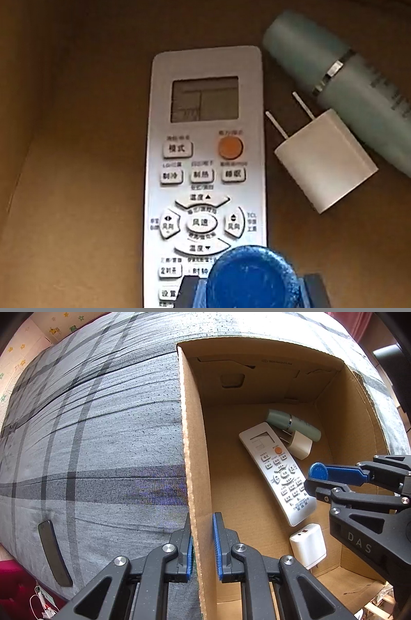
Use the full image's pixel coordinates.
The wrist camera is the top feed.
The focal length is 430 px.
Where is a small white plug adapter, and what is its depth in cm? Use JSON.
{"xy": [326, 168], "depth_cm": 15.3}
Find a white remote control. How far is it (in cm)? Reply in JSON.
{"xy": [206, 182], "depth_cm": 16.1}
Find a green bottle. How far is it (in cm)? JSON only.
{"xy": [358, 98], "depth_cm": 15.6}
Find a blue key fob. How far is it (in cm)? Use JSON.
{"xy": [250, 297], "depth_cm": 11.9}
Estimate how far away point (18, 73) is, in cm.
16.3
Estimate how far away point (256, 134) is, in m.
0.165
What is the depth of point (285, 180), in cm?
17.7
